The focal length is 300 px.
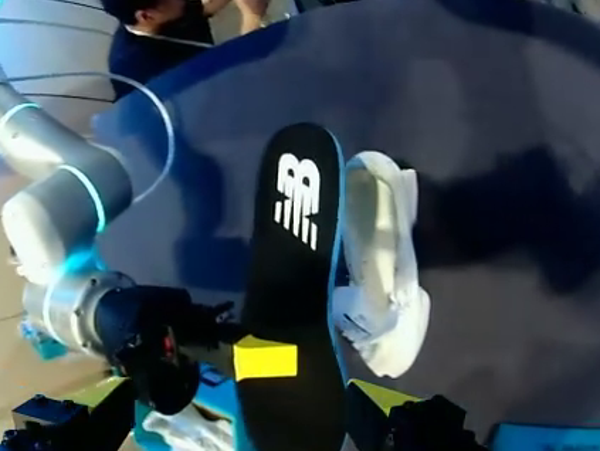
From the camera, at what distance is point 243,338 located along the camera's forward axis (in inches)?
7.23

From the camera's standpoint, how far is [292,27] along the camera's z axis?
44.3cm

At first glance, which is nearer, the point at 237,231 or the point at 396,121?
the point at 396,121

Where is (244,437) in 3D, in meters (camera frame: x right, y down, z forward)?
(-0.076, 0.340, 0.391)

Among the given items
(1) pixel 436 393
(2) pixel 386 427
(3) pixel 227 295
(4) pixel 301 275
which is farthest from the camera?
(3) pixel 227 295

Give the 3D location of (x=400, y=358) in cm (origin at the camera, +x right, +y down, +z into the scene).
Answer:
(13.7, 16.4, 34.8)

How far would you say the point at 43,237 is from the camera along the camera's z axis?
23.7 centimetres

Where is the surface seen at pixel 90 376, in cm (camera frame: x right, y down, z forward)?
(-184.6, 132.3, 194.5)

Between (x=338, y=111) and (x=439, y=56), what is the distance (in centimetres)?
18.2

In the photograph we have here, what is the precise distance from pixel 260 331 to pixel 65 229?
25.1 centimetres

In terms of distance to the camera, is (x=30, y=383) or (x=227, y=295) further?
(x=30, y=383)

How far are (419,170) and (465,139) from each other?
0.273ft

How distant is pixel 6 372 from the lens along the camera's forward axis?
120.6 cm

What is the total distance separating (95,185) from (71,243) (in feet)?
0.248

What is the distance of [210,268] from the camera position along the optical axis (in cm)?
55.8

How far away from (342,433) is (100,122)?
3.221 ft

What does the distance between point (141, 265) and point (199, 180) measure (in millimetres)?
297

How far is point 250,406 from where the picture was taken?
19.2 cm

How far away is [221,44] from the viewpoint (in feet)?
1.677

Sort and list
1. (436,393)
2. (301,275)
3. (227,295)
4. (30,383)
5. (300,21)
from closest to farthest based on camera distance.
(301,275) < (436,393) < (300,21) < (227,295) < (30,383)

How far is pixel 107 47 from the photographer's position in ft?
5.393

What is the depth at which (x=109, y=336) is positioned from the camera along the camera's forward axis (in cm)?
20.6

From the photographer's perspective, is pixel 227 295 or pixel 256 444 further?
pixel 227 295
